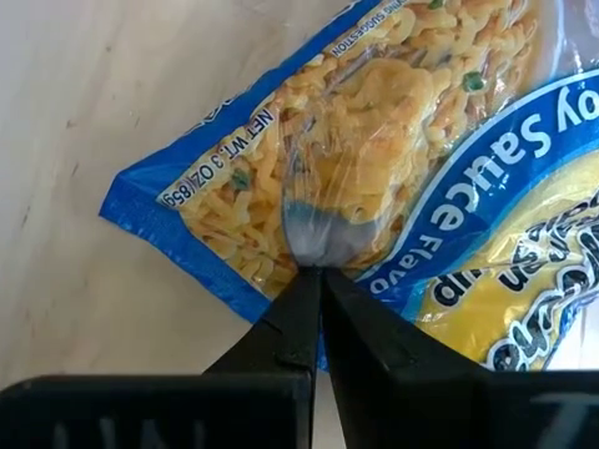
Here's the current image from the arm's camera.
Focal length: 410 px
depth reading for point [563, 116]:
97 mm
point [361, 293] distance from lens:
89 mm
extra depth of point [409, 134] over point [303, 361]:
32 mm
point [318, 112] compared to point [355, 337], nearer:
point [355, 337]
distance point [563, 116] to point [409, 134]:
37 mm
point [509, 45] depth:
96 mm
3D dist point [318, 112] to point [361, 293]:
44 mm
